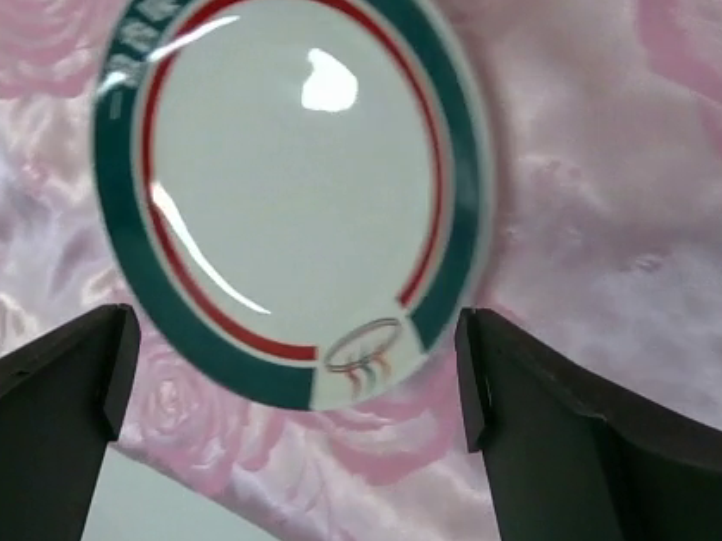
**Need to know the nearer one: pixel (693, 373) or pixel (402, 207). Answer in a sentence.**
Pretty sure it's pixel (693, 373).

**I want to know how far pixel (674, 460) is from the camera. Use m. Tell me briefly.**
Close to 0.072 m.

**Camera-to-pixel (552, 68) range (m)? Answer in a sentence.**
It's roughly 0.227 m from the lens.

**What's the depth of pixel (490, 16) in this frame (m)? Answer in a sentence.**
That's 0.231 m.

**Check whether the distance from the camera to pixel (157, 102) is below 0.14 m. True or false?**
False

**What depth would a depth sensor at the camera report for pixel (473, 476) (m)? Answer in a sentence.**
I'd say 0.276 m.

